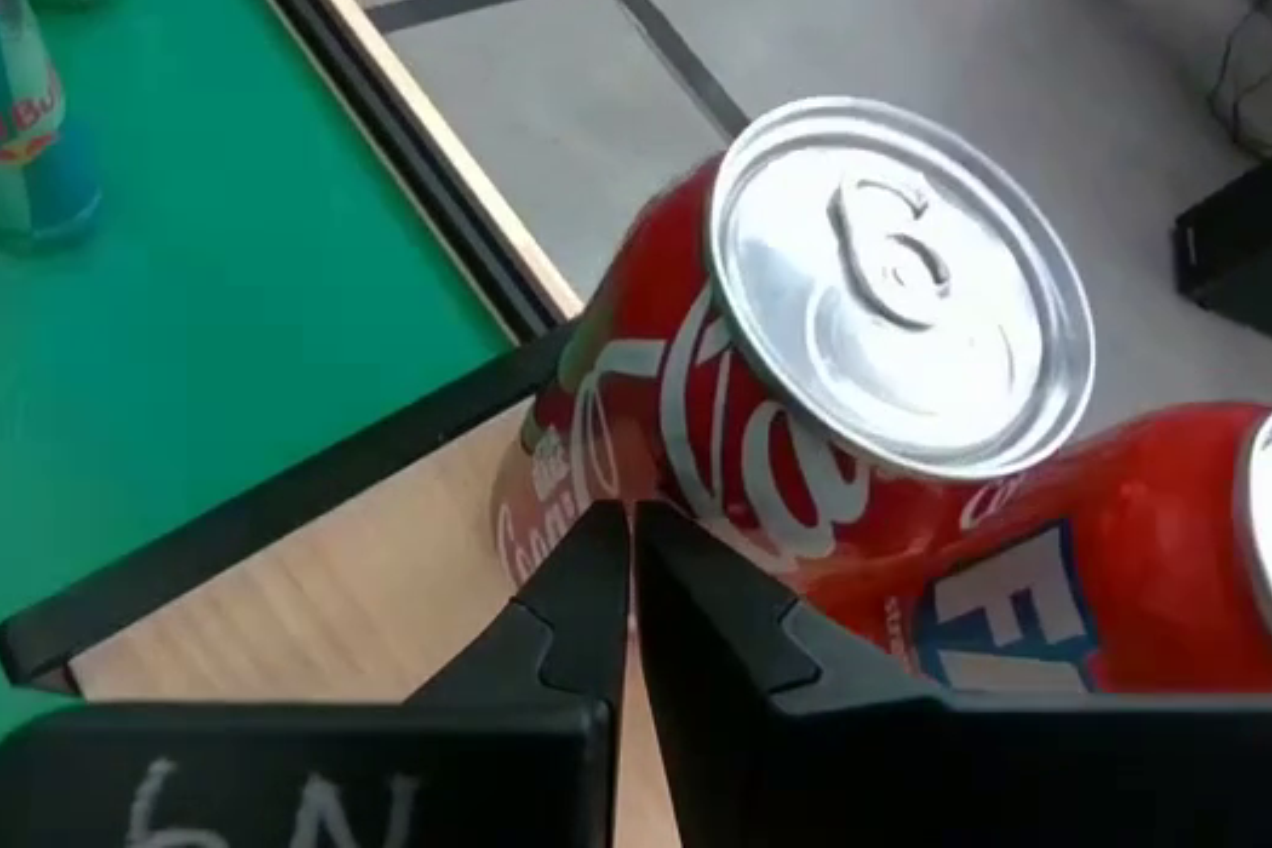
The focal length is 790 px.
How far is the pull-tab lid near x=895, y=270 from the red Coca-Cola can near x=1147, y=577, in cm? No need to be exact.
About 5 cm

Any idea how wide the pull-tab lid near x=895, y=270 is, in cm? No need to be exact.
About 5 cm

The pull-tab lid near x=895, y=270 is how far from the camera, in cm? No need to be exact.
About 10 cm

